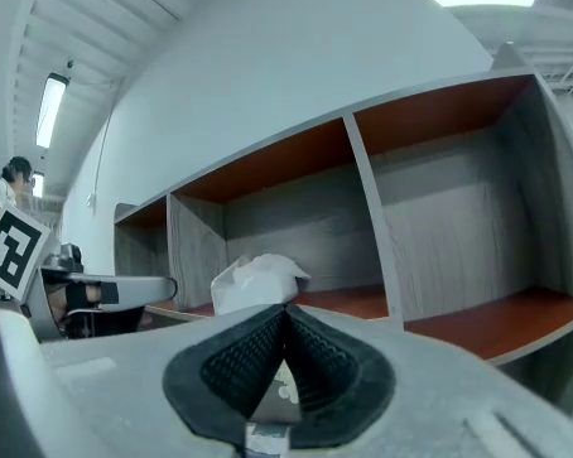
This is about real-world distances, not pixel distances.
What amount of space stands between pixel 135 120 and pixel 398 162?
43.48 inches

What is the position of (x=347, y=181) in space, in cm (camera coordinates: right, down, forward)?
(10.2, -7.9, 30.2)

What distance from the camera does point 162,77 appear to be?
25.40 inches

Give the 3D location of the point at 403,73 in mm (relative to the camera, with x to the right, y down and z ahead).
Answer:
(217, -284, 252)

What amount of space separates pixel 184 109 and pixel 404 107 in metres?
0.635

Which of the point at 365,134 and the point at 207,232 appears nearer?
the point at 365,134

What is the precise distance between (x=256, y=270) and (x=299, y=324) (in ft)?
0.556

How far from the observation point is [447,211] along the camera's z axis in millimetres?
231

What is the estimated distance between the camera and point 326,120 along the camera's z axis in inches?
7.23

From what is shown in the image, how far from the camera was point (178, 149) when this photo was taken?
0.502 m

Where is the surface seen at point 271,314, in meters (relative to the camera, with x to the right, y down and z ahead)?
(-0.008, 0.045, 0.097)

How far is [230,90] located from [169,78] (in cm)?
47.7

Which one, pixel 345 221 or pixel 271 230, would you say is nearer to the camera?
pixel 345 221

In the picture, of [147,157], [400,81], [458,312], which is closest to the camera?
[458,312]

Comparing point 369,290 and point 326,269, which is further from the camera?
point 326,269

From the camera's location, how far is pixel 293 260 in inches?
13.28

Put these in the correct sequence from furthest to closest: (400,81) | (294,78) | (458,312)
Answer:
(294,78) > (400,81) > (458,312)

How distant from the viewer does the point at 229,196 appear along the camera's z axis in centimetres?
37.1

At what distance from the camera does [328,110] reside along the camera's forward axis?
0.312 meters

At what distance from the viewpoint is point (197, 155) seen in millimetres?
459

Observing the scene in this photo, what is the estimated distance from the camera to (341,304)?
222 mm

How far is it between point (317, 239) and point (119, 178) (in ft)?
3.167

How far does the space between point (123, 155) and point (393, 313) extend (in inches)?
45.00
